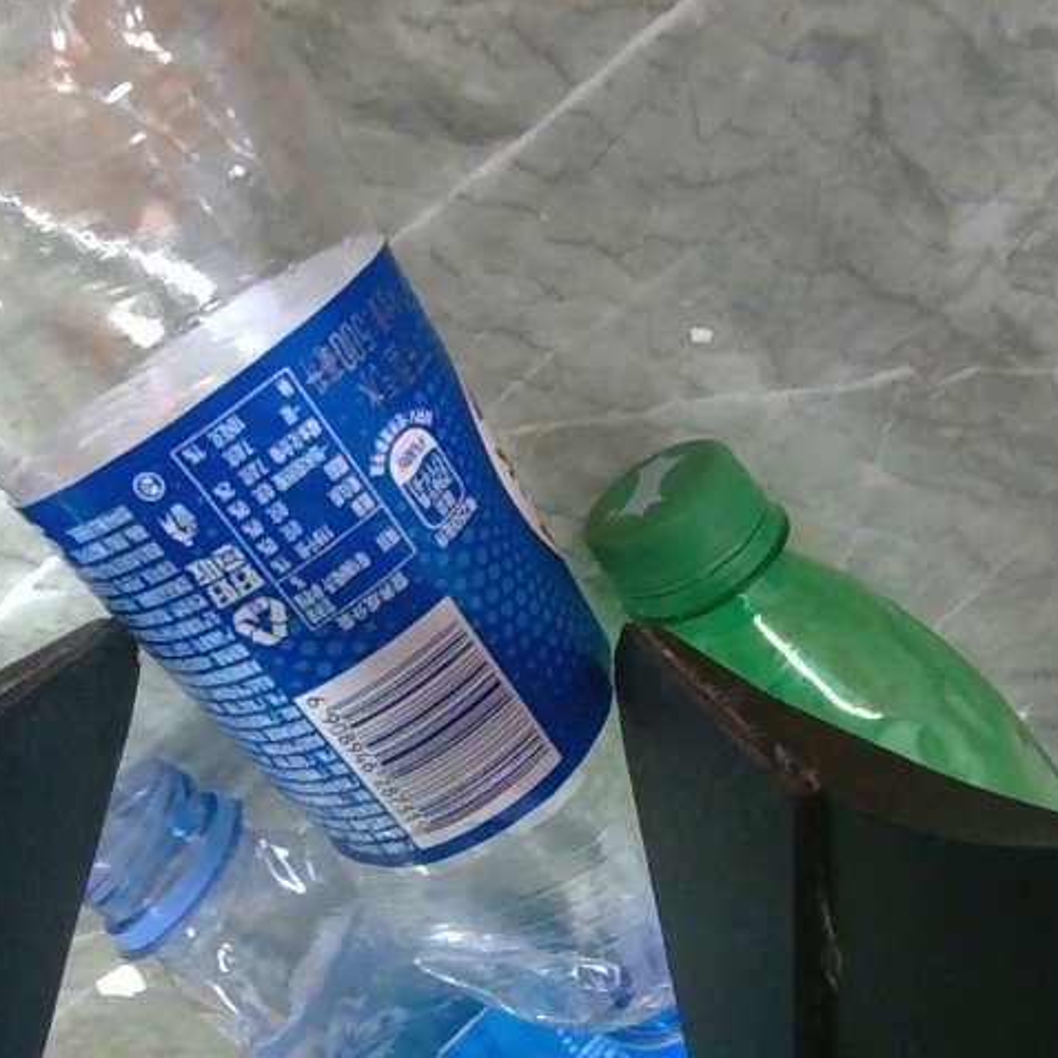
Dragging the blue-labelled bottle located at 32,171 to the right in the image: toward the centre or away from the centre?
toward the centre
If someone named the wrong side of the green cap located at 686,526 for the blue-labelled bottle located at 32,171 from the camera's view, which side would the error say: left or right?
right
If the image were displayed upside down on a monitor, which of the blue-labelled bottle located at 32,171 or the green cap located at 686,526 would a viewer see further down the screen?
the blue-labelled bottle
